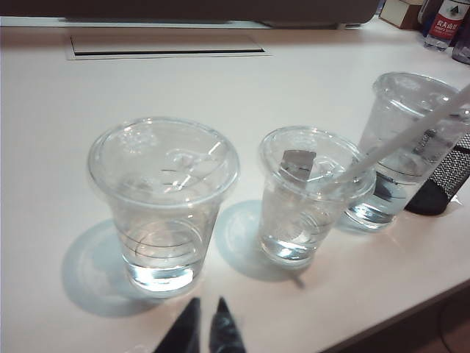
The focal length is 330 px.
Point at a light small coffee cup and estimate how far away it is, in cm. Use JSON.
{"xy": [312, 194], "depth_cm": 23.8}
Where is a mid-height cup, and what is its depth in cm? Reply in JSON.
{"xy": [163, 202], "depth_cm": 19.2}
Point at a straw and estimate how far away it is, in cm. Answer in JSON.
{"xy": [400, 140], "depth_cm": 22.3}
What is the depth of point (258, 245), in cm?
32.9
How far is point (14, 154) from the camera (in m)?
0.371
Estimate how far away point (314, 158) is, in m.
0.270
